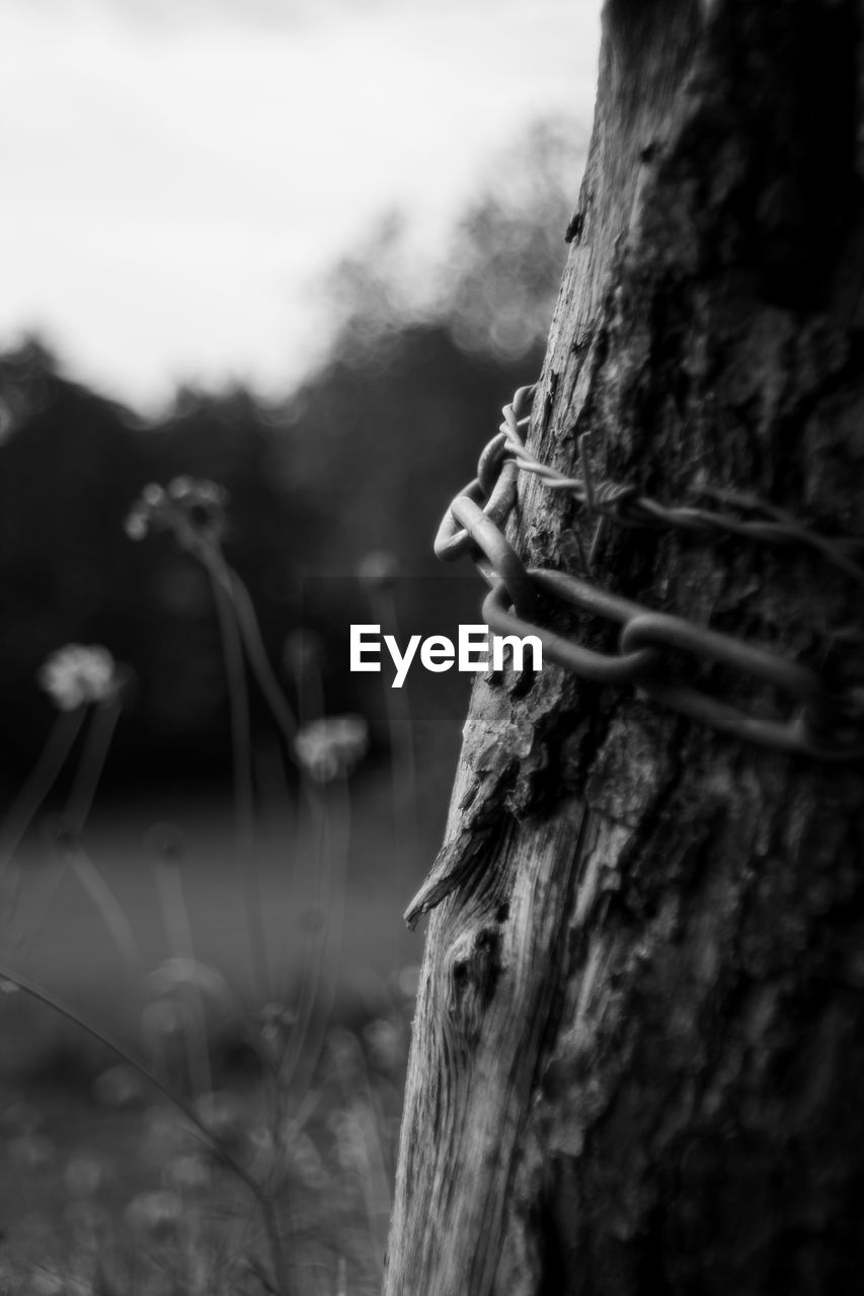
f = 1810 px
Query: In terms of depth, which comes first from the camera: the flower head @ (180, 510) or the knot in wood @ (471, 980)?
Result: Looks like the knot in wood.
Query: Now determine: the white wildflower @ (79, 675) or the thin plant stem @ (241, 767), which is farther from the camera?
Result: The white wildflower is further away.
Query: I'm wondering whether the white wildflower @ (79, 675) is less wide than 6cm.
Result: Yep
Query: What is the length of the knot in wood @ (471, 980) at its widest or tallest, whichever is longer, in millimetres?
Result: It's 38mm long.
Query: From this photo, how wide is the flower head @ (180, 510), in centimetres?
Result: 5.1cm or so.
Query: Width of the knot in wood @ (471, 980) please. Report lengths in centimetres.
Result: About 1.7cm, judging by the image.
